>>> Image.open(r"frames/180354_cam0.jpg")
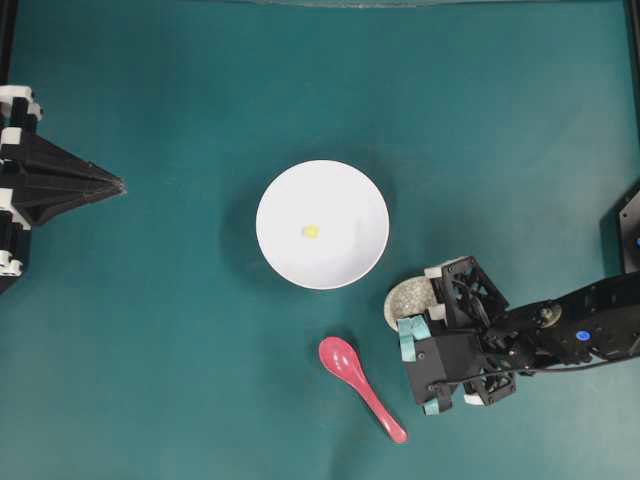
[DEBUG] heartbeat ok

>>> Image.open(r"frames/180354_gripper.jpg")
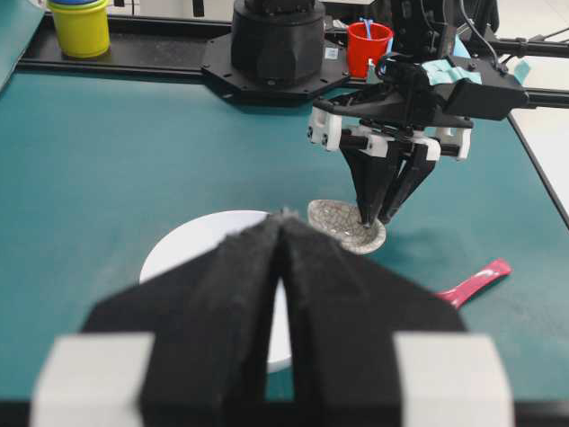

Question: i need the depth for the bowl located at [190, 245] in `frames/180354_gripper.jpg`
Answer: 41.1 centimeters

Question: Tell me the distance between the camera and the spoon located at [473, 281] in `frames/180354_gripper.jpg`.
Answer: 44.7 centimeters

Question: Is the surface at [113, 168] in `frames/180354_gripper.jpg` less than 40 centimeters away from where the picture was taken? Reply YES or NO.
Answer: NO

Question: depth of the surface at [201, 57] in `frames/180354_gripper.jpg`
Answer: 72.2 centimeters

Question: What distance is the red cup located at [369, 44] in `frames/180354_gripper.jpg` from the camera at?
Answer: 67.8 centimeters

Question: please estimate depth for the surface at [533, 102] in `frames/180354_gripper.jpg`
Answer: 69.6 centimeters

